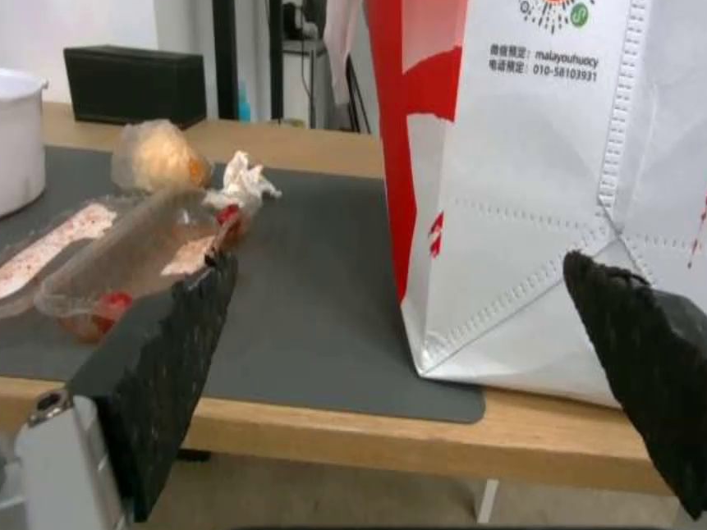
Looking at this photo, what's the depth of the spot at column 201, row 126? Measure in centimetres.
roughly 79.5 centimetres

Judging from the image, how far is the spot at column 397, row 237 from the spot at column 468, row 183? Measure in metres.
roughly 0.075 metres

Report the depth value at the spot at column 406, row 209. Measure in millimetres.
roughly 282 millimetres

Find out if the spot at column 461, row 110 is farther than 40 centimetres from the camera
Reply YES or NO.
NO

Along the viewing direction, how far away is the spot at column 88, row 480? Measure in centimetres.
roughly 6.1 centimetres

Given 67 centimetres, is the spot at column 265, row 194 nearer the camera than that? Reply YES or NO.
YES

